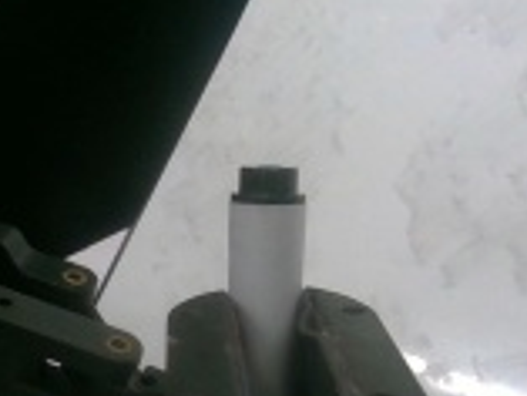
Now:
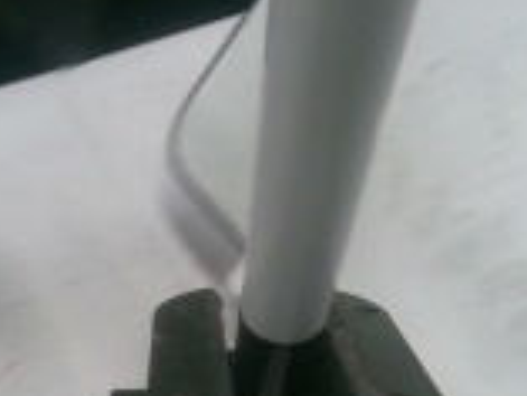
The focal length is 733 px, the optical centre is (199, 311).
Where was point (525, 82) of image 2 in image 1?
[397, 346]
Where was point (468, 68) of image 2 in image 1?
hidden
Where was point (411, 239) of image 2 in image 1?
out of view
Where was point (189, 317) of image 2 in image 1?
on the gripper
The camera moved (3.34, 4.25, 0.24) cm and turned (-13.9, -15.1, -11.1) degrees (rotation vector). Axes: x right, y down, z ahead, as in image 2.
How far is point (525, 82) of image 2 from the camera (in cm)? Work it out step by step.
Match in image 1: (397, 346)
Lens distortion: small
Without the rotation = (397, 346) rotated by (13.9, 15.1, 11.1) degrees = (636, 223)
Shift in y = 223 − 82 = 141 px
Pixels from centre = 223 − 311 = -88 px
Depth = (focal length × move down − pixels from centre × move ahead) / shift = (733 × 4.25 − (-88) × 0.24) / 141 = (3115.25 − (-21.12)) / 141 = 3136.37 / 141 = 22.2 cm
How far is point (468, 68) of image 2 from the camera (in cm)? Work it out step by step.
Match in image 1: hidden, so can't triangulate
Depth ≈ 23.3 cm
